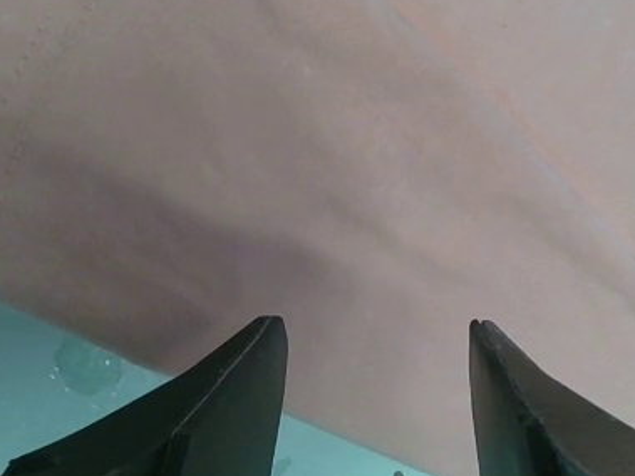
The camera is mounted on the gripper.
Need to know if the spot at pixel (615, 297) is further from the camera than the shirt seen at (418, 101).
yep
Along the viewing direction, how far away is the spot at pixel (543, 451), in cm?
around 7.4 centimeters
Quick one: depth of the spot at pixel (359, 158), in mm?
around 179 millimeters
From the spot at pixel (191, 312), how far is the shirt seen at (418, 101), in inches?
around 3.3 inches
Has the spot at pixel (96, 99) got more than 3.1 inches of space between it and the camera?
yep
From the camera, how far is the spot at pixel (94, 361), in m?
around 0.166 meters
